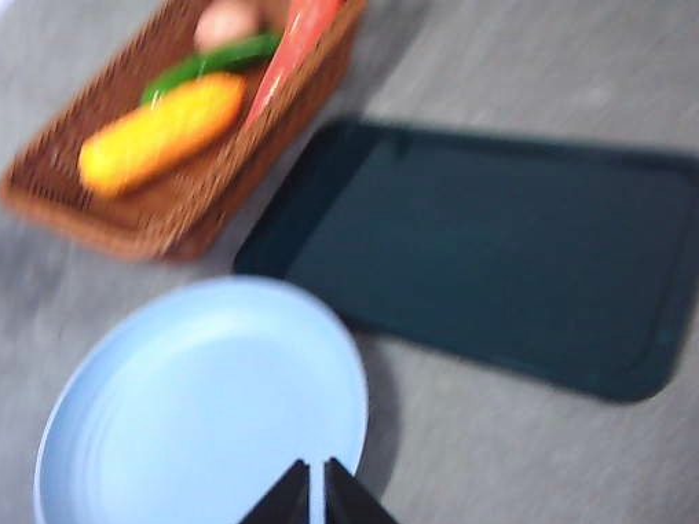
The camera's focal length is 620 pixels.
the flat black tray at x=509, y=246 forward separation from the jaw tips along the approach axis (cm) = 24.4
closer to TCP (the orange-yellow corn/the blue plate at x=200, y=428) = blue plate
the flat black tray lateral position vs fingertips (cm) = right by 11.2
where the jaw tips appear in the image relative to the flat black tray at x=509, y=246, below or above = below
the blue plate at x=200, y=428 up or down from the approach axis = down
